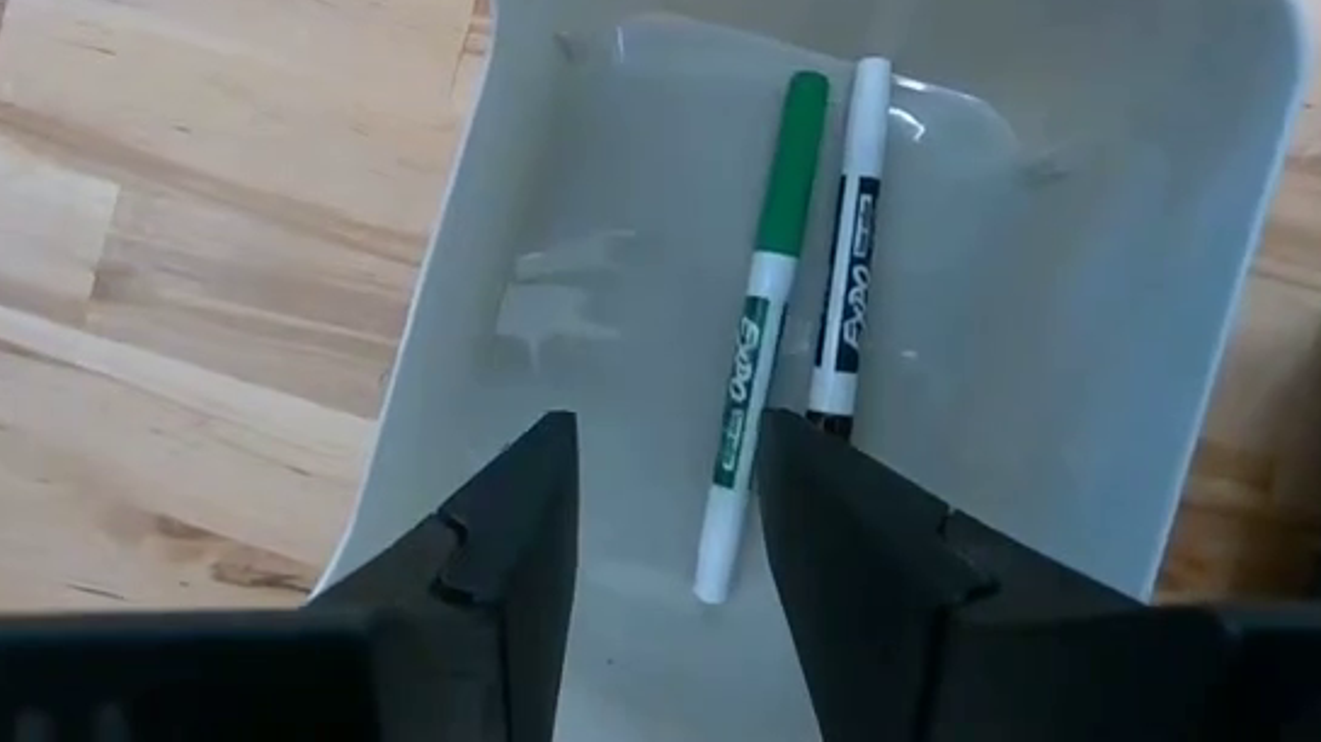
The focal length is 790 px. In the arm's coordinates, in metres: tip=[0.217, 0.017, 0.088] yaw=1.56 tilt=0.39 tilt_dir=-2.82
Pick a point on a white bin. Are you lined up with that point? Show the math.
White bin: at (1101, 71)
Where the gripper would land: (692, 380)
Gap right in the picture ≈ 0.087 m
Gap up in the picture ≈ 0.069 m
Picture right, in the arm's axes = (cos(yaw), sin(yaw)) = (cos(1.56), sin(1.56)) = (0.011, 1.000)
Picture up, in the arm's axes = (-sin(yaw), cos(yaw)) = (-1.000, 0.011)
Move = gap right · picture right + gap up · picture up = 0.087 · (0.011, 1.000) + 0.069 · (-1.000, 0.011) = (-0.068, 0.088) m
Target = tip + move = (0.217, 0.017) + (-0.068, 0.088) = (0.149, 0.105) m
Length of the move = √((-0.068)² + 0.088²) = 0.111 m
Lined up (within 0.02 m)? 0.111 ≥ 0.02, so no
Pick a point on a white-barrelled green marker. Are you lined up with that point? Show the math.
White-barrelled green marker: at (788, 195)
Where the gripper would land: (692, 380)
Gap right in the picture ≈ 0.024 m
Gap up in the picture ≈ 0.047 m
Picture right, in the arm's axes = (cos(yaw), sin(yaw)) = (cos(1.56), sin(1.56)) = (0.011, 1.000)
Picture up, in the arm's axes = (-sin(yaw), cos(yaw)) = (-1.000, 0.011)
Move = gap right · picture right + gap up · picture up = 0.024 · (0.011, 1.000) + 0.047 · (-1.000, 0.011) = (-0.047, 0.025) m
Target = tip + move = (0.217, 0.017) + (-0.047, 0.025) = (0.170, 0.042) m
Length of the move = √((-0.047)² + 0.025²) = 0.053 m
Lined up (within 0.02 m)? 0.053 ≥ 0.02, so no
